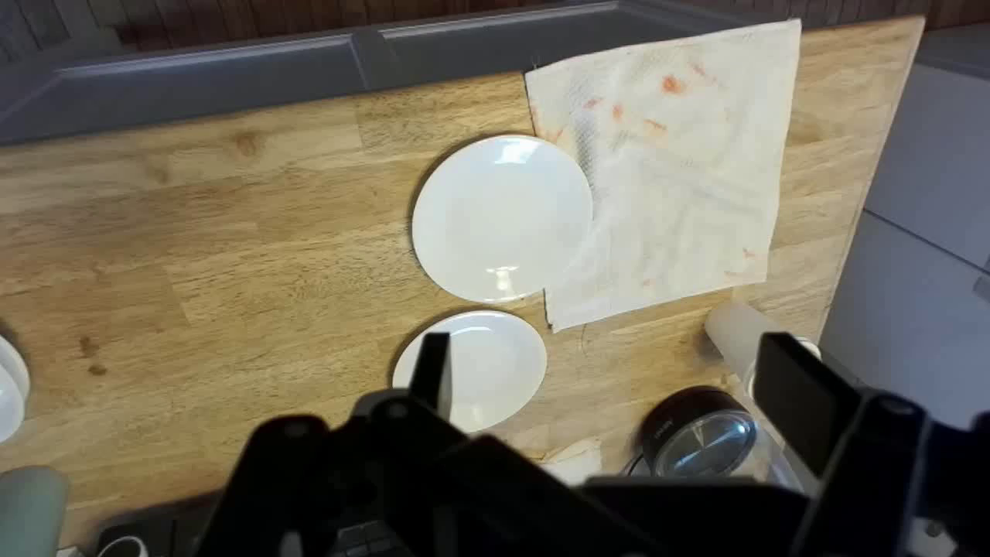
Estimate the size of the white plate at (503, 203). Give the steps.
Physical span: about 16.9 cm
Edge pixels: (450, 292), (550, 143)
Span in the image = sqrt((550 - 450)^2 + (292 - 143)^2) = 179 px
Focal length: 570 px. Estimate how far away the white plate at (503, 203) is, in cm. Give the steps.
Distance = focal length * physical span / span in the image = 570 * 16.9 / 179 = 53.8 cm
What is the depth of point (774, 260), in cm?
66.9
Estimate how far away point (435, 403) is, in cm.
12.7
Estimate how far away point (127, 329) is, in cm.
49.3
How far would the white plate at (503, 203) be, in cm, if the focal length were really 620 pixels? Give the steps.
Distance = focal length * physical span / span in the image = 620 * 16.9 / 179 = 58.5 cm
